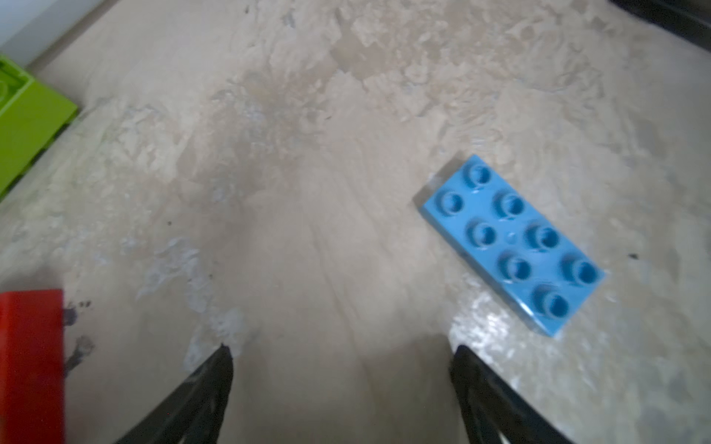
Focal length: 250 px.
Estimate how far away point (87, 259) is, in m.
0.116
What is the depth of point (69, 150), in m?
0.129
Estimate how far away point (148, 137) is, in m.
0.128
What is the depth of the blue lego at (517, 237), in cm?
9.7
